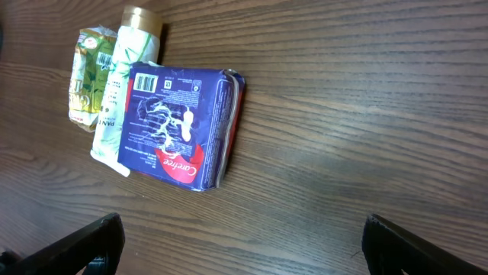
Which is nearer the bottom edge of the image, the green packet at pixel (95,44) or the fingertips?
The fingertips are closer to the bottom edge than the green packet at pixel (95,44).
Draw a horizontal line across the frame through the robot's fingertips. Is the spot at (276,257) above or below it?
The spot at (276,257) appears below the robot's fingertips in the frame.
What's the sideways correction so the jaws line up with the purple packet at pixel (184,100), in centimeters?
It comes to 5.9 cm to the left.
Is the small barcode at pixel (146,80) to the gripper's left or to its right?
left
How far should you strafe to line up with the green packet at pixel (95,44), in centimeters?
Maybe 18.9 cm to the left.
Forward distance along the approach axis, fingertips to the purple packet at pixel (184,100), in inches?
Around 6.6 in forward.
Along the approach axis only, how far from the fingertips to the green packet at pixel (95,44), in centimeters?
That'd be 26.1 cm.
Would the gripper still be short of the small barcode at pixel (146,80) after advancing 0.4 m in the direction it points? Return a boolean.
false
